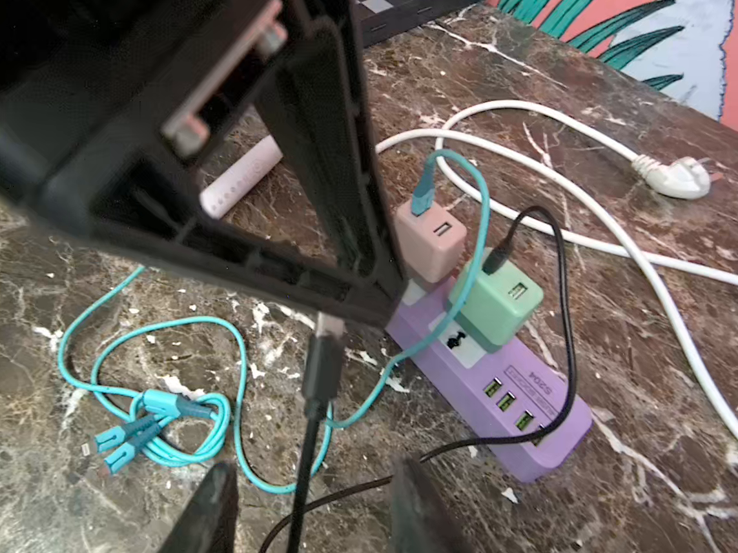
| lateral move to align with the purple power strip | 8.9 centimeters right. |
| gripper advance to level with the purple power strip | 13.3 centimeters. |
